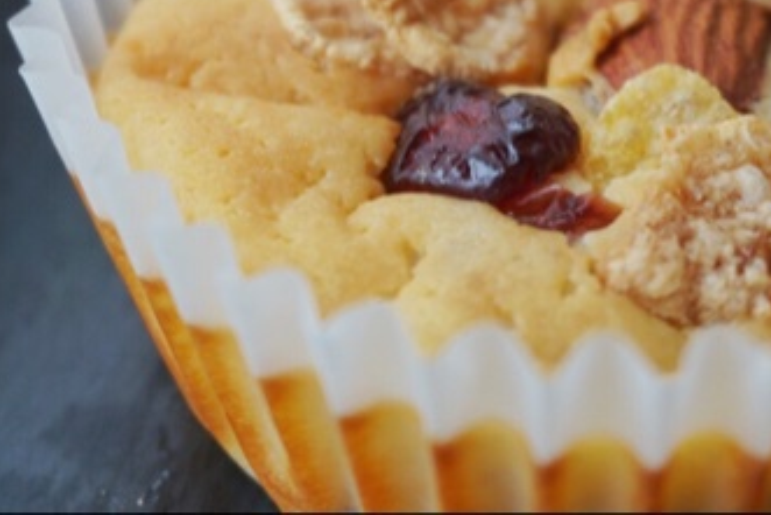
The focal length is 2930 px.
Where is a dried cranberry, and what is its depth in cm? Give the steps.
Position in the image: (478, 143)
Opposite edges: (394, 147), (578, 136)
Size in the image = sqrt((578 - 394)^2 + (147 - 136)^2) = 184 px
Actual size ≈ 1.1 cm
Distance = focal length * actual size / size in the image = 2930 * 1.1 / 184 = 17.5 cm
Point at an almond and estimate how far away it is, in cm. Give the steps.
Position in the image: (685, 31)
Opposite edges: (585, 5), (767, 50)
Size in the image = sqrt((767 - 585)^2 + (50 - 5)^2) = 187 px
Actual size ≈ 1.2 cm
Distance = focal length * actual size / size in the image = 2930 * 1.2 / 187 = 18.8 cm
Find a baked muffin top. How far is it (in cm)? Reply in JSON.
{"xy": [625, 85], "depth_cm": 17.5}
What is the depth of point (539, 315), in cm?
16.1
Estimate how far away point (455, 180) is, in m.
0.17
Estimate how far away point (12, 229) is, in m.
0.20
